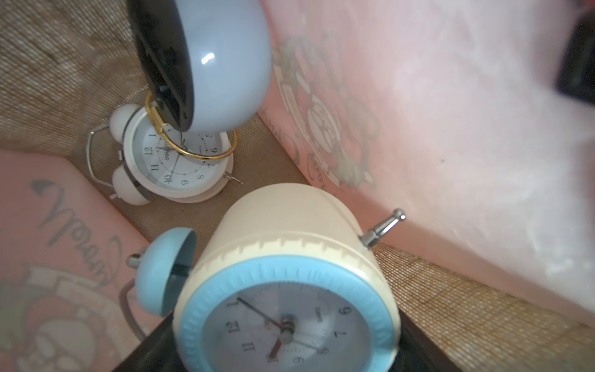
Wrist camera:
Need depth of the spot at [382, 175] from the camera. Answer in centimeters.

approx. 11.4 cm

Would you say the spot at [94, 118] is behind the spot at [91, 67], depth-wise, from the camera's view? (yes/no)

yes

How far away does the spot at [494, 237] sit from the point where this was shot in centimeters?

approx. 8.2 cm

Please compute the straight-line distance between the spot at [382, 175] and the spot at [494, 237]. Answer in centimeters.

approx. 5.0 cm

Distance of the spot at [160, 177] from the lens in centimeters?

approx. 16.5 cm

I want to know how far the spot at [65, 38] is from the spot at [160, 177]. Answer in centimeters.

approx. 8.7 cm

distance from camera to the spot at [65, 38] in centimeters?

approx. 11.2 cm

